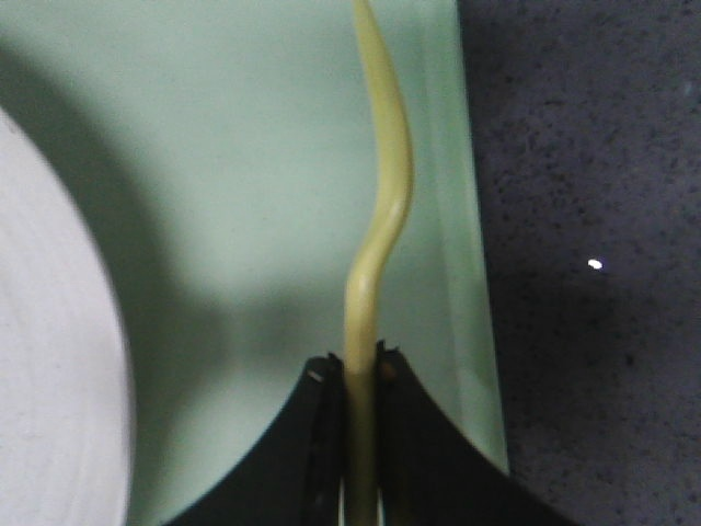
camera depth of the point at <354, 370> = 10.4 centimetres.
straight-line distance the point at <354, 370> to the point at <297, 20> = 11.4 centimetres.
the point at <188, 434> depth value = 16.2 centimetres.
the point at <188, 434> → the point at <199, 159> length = 8.3 centimetres.
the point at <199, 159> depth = 16.5 centimetres.
